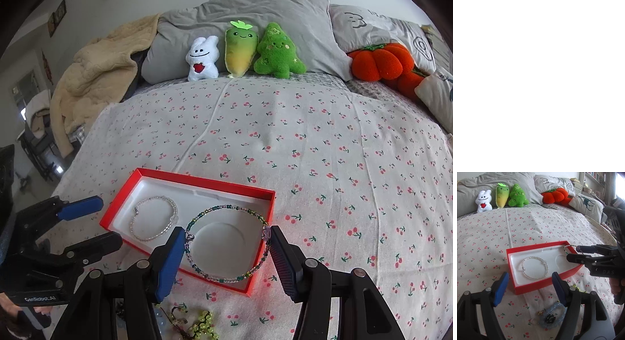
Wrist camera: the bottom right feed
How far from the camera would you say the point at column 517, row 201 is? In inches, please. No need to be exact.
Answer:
18 inches
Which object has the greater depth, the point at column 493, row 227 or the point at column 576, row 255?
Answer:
the point at column 493, row 227
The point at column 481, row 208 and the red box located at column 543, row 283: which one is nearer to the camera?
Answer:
the red box located at column 543, row 283
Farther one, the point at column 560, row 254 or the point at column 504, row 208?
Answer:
the point at column 504, row 208
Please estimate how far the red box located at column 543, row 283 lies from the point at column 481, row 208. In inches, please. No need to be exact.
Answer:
22 inches
